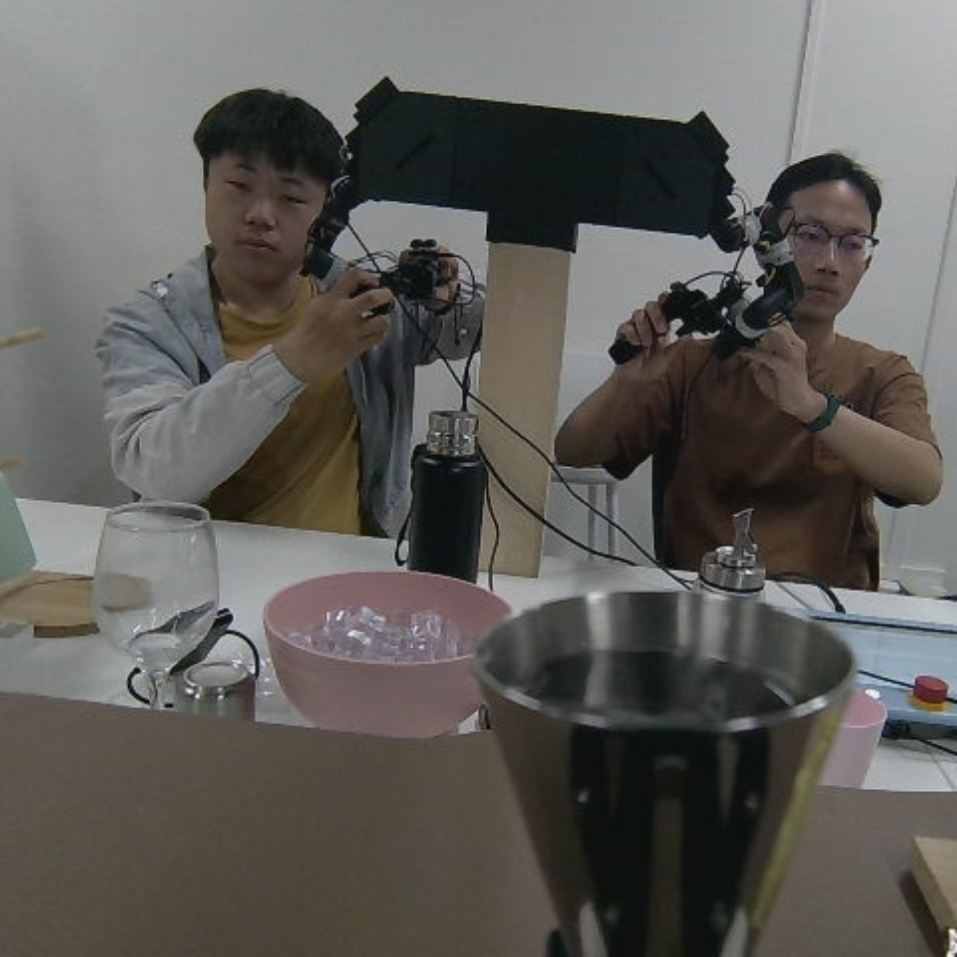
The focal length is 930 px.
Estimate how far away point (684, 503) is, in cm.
154.6
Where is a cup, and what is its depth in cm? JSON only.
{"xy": [864, 718], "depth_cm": 69.2}
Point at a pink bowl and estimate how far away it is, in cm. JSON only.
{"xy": [389, 698], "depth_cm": 64.6}
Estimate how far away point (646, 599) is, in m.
0.256
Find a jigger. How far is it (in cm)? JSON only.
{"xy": [633, 748], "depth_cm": 17.1}
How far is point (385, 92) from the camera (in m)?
1.014
